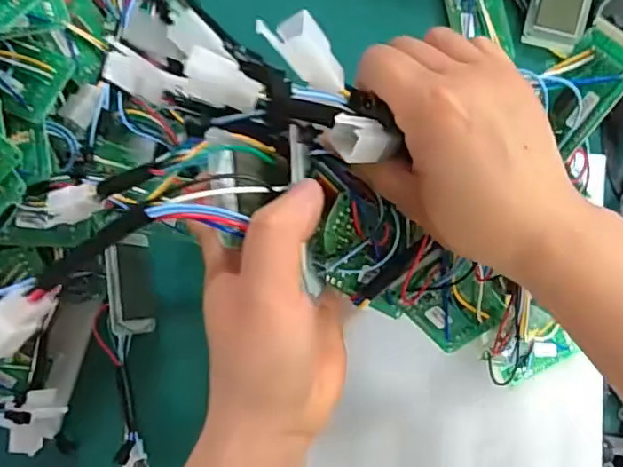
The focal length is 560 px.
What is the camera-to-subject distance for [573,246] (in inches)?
8.90

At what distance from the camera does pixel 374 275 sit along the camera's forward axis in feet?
1.001

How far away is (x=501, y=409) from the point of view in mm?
422

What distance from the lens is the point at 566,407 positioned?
16.22 inches

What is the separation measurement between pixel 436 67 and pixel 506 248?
0.082 meters

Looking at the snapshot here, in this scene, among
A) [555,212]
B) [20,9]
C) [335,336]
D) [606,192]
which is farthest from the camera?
[606,192]

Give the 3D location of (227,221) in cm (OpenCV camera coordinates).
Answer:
(-3.2, -0.4, 23.6)

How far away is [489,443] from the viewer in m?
0.424

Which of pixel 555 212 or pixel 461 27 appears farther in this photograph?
pixel 461 27

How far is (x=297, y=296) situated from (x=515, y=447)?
297mm

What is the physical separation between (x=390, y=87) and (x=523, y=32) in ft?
1.036

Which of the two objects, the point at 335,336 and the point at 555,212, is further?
the point at 335,336

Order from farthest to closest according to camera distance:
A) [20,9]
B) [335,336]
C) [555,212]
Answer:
[20,9]
[335,336]
[555,212]

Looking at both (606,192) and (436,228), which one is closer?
(436,228)

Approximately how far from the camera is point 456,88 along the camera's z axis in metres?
0.226

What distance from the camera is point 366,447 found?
0.446m

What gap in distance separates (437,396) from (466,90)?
0.284 metres

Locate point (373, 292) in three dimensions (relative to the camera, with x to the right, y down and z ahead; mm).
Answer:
(35, 33, 305)

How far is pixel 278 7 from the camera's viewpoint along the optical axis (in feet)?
1.663

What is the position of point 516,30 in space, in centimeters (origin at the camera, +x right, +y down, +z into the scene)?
(18.0, -17.6, 48.8)

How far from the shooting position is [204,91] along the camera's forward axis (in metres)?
0.258

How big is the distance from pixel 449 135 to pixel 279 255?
82mm

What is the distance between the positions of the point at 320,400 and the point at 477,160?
12.4 cm
